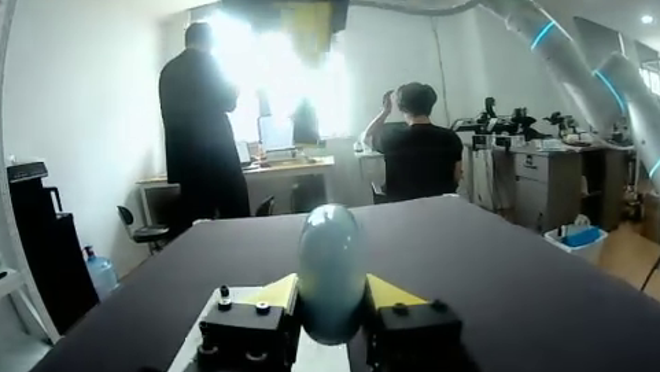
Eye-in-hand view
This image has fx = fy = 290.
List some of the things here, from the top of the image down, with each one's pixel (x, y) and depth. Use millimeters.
1. computer monitor: [276, 133]; 2407 mm
2. gray cabinet: [548, 183]; 1338 mm
3. white desk: [152, 190]; 2290 mm
4. black office chair: [378, 190]; 1774 mm
5. black office chair: [266, 207]; 1642 mm
6. black office chair: [155, 236]; 1598 mm
7. blue water bottle: [100, 269]; 1194 mm

